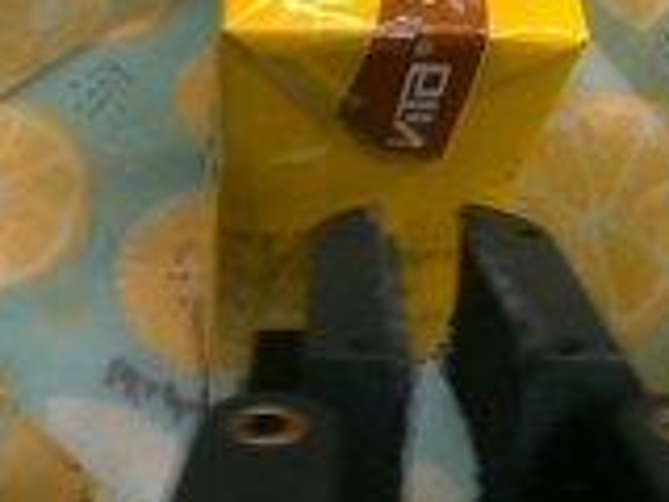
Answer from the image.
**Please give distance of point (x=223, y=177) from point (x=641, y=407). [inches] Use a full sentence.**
The distance separating point (x=223, y=177) and point (x=641, y=407) is roughly 1.8 inches.

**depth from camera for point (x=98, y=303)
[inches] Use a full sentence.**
The depth of point (x=98, y=303) is 7.4 inches.

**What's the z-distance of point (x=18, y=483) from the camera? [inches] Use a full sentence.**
Looking through the camera, point (x=18, y=483) is about 6.3 inches away.

